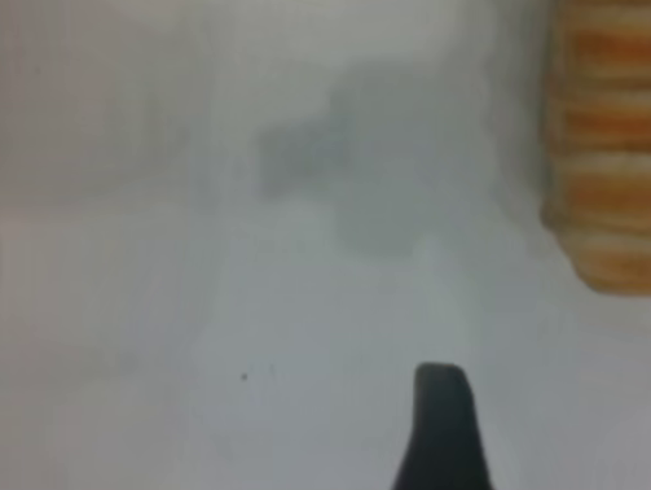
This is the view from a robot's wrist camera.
(1) Please report the distance between the lens and the bread at (646, 103). Give it in centimetres.
Solution: 19 cm
(2) Please report the distance between the lens and the point at (498, 205). Give it in centimetres.
Solution: 24 cm
(3) Please report the distance between the lens and the point at (623, 306). Give it in centimetres.
Solution: 25 cm
